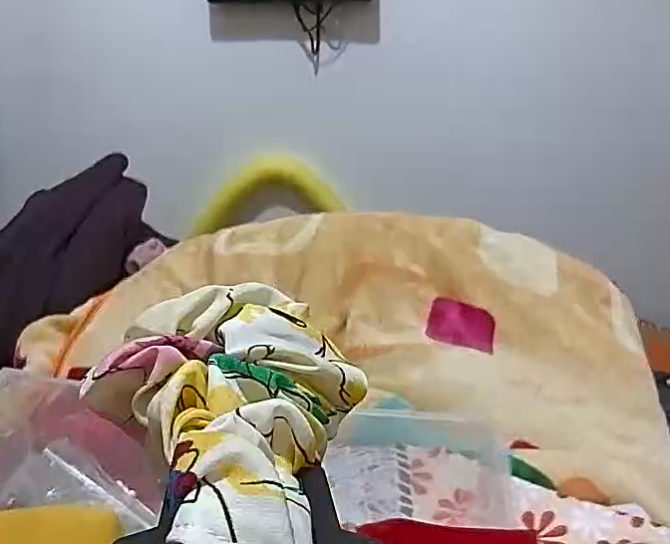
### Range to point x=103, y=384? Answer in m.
0.124 m.

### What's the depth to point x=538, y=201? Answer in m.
1.546 m.

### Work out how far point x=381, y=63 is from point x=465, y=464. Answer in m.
1.335 m.

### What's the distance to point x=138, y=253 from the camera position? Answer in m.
0.952 m.

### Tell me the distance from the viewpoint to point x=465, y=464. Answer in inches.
10.5 in.

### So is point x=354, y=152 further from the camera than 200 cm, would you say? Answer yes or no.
No.

